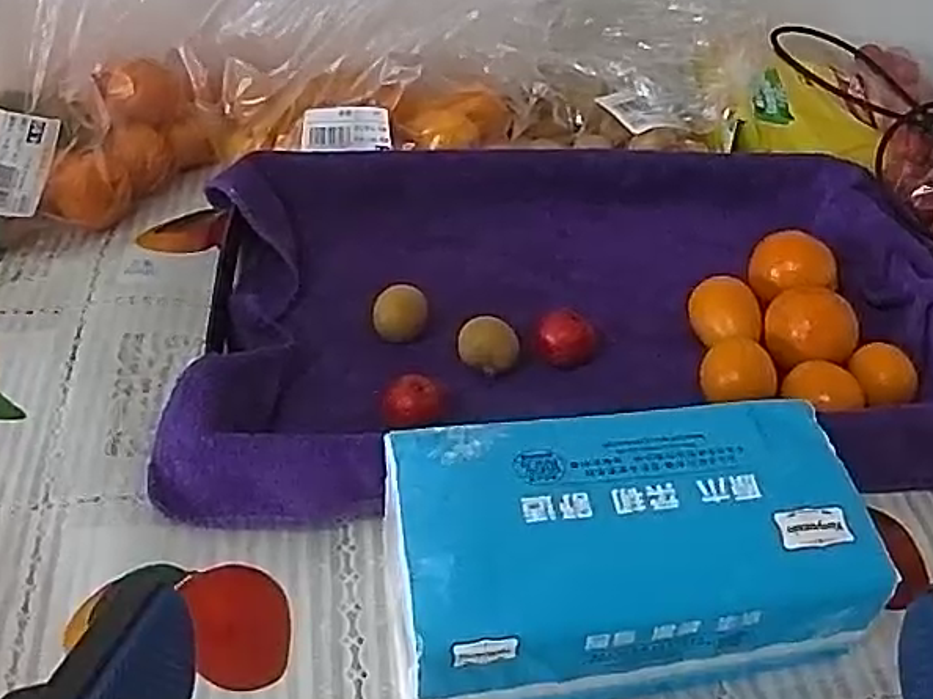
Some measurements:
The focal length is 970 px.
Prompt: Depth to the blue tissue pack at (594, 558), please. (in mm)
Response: Around 280 mm.

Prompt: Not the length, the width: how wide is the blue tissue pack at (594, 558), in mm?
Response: Around 91 mm.

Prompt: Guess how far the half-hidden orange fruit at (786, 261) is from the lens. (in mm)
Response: Around 447 mm.

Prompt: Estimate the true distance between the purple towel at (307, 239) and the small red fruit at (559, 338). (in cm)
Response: Around 14.8 cm.

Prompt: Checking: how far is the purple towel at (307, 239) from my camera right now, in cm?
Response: Around 47.6 cm.

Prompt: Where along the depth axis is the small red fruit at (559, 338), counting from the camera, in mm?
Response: Around 415 mm.

